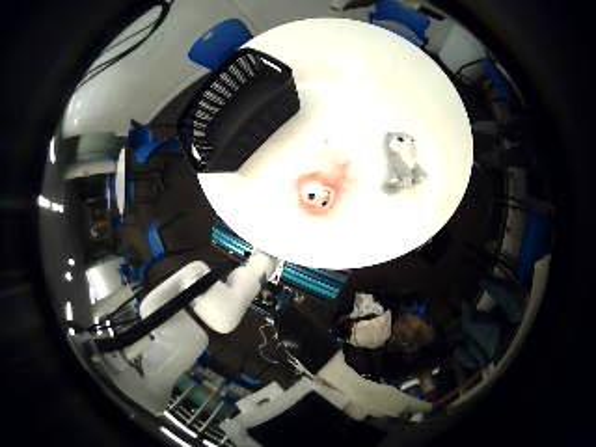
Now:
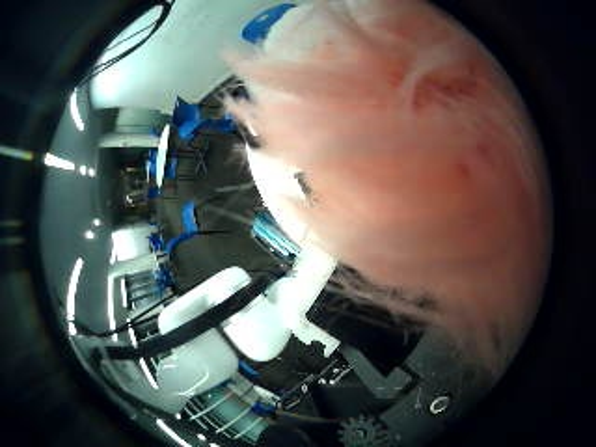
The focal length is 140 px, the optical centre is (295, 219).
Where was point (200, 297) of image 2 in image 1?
[172, 287]
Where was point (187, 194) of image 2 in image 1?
[147, 218]
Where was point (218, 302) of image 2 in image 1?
[187, 286]
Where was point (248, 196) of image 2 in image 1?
[204, 211]
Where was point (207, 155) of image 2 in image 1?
[164, 175]
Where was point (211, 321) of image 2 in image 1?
[182, 302]
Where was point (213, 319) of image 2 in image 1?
[183, 301]
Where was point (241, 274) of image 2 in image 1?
[203, 265]
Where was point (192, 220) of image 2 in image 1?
[158, 243]
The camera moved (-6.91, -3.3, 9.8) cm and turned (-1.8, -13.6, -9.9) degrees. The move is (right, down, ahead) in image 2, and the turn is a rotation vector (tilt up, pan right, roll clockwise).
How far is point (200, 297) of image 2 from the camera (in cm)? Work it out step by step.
Same point in image 1: (172, 287)
Lens distortion: too large to triangulate
Depth by eye ~ 18.8 cm
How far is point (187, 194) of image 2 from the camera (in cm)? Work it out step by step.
Same point in image 1: (147, 218)
Lens distortion: too large to triangulate
Depth by eye ~ 262.6 cm
